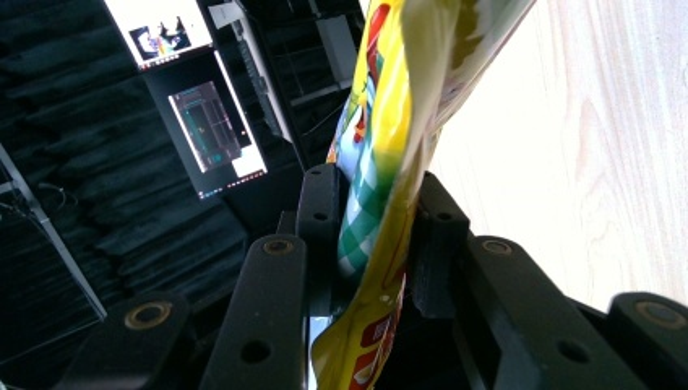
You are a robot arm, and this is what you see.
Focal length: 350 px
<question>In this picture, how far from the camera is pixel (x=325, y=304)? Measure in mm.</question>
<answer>87 mm</answer>
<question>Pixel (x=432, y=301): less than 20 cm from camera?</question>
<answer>yep</answer>
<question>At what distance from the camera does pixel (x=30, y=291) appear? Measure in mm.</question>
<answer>2169 mm</answer>
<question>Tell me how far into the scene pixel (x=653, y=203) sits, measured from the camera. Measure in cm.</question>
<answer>23.3 cm</answer>
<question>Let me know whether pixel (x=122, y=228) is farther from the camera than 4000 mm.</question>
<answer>nope</answer>
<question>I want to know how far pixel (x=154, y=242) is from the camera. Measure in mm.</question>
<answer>2183 mm</answer>
